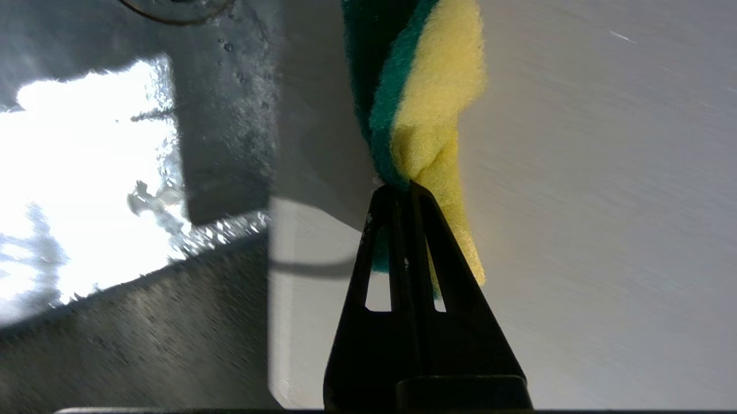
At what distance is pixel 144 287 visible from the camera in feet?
1.128

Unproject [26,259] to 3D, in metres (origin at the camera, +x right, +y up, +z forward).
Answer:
(-0.269, -0.038, 0.295)

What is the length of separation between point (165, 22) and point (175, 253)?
0.203 meters

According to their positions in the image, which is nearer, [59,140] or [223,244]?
[59,140]

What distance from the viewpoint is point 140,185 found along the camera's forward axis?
329 mm

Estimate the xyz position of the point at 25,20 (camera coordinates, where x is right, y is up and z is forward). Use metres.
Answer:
(-0.234, 0.131, 0.256)

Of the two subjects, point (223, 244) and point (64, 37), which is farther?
point (223, 244)

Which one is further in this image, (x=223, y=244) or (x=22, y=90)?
(x=223, y=244)

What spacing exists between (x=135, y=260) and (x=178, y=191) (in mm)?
73

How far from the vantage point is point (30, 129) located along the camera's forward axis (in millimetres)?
274

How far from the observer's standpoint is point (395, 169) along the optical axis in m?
0.125

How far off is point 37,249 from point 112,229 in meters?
0.051

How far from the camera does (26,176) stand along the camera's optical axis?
0.919ft

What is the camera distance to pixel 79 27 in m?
0.276

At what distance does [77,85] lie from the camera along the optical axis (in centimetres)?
28.4

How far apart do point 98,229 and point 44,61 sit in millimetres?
132

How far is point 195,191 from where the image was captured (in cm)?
35.8

